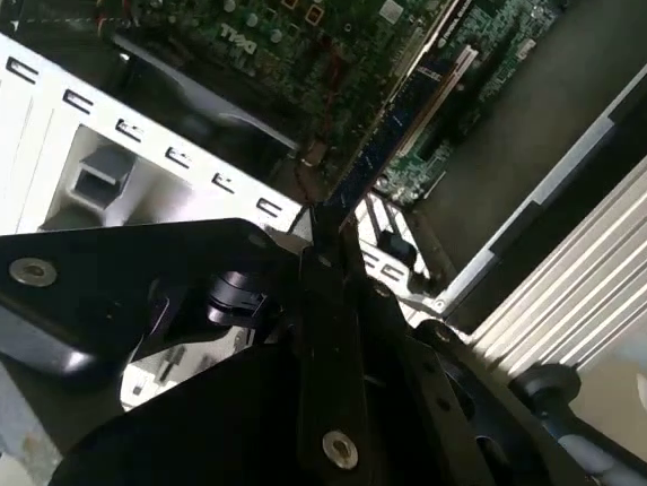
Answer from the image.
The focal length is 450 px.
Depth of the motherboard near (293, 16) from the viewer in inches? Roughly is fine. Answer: About 12in
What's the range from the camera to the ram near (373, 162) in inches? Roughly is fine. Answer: About 6in
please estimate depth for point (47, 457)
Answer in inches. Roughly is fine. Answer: About 2in
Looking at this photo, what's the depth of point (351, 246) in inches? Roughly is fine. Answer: About 6in
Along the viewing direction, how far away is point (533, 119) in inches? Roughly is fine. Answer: About 11in
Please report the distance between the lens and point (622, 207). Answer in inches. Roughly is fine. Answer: About 16in
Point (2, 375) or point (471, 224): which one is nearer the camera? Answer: Point (2, 375)
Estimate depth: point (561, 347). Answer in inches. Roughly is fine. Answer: About 19in
